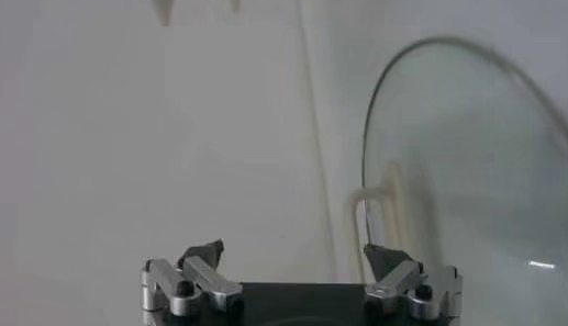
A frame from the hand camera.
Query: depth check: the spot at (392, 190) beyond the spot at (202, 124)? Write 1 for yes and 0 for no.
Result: 0
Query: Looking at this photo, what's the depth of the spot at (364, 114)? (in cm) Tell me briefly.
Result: I'd estimate 40.5 cm.
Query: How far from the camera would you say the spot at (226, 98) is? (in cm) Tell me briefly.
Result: The camera is 59.9 cm from the spot at (226, 98).
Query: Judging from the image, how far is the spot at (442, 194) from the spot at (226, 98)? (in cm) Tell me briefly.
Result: Roughly 40.7 cm.
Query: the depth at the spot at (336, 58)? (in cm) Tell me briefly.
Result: About 46.1 cm from the camera.
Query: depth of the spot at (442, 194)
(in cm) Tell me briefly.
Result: It's about 28.1 cm away.
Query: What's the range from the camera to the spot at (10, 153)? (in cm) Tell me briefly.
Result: Roughly 55.3 cm from the viewpoint.
